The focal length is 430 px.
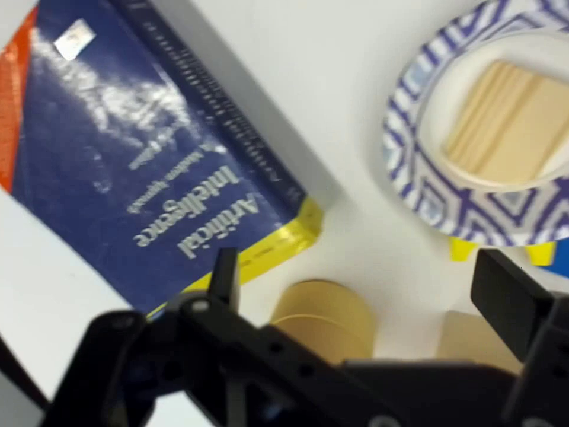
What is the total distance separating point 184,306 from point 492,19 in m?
0.220

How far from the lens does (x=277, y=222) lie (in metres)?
0.309

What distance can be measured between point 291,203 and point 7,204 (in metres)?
0.305

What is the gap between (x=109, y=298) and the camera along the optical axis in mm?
454

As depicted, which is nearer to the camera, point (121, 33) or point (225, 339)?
point (225, 339)

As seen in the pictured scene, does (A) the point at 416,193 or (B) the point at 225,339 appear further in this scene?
(A) the point at 416,193

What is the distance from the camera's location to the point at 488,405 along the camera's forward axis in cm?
8.6

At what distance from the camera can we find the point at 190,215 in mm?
324

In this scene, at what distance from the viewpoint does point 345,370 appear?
0.308ft

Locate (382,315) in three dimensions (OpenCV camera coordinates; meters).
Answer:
(0.085, 0.089, 0.383)

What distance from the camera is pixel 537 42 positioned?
255mm

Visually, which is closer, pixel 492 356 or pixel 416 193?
pixel 416 193

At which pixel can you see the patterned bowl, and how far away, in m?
[505, 214], 0.289 m

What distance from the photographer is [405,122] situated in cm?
26.8

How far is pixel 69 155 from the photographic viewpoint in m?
0.325

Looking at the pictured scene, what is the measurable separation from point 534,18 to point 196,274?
281 mm

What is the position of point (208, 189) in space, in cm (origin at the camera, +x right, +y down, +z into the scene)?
(-5.5, -1.7, 31.0)

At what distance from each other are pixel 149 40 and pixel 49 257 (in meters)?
0.279
